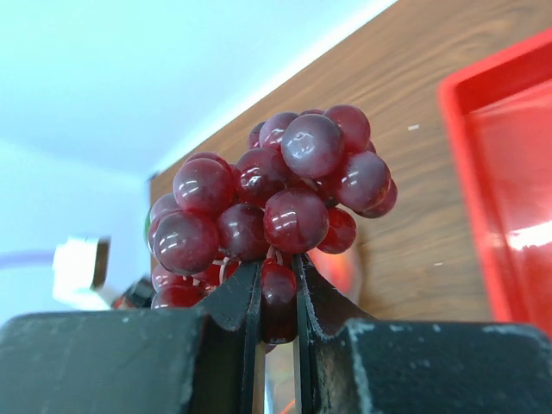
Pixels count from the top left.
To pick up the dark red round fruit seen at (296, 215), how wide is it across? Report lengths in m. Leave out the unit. 0.02
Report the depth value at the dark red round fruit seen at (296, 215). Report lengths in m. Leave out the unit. 0.10
